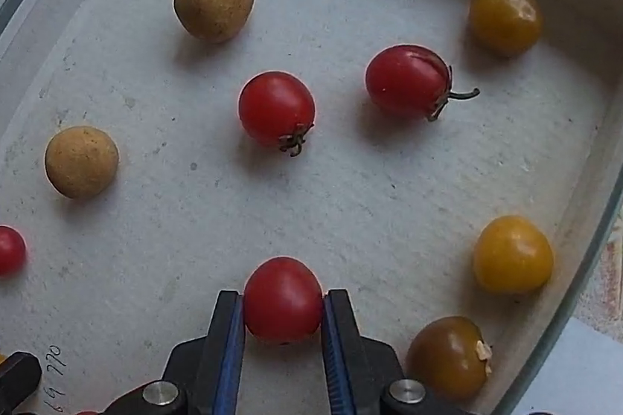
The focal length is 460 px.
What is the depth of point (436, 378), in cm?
10.5
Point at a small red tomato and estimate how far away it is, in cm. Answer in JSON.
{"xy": [409, 80], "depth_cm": 11.6}
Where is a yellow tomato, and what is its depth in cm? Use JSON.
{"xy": [512, 255], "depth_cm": 10.5}
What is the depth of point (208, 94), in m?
0.150
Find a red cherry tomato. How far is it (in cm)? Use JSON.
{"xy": [280, 299], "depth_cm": 11.2}
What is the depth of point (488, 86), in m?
0.129
